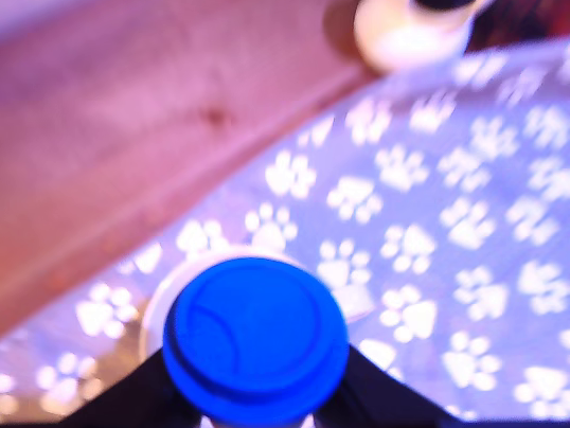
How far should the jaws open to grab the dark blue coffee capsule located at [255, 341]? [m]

0.032 m

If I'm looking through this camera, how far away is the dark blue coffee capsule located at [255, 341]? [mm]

84 mm

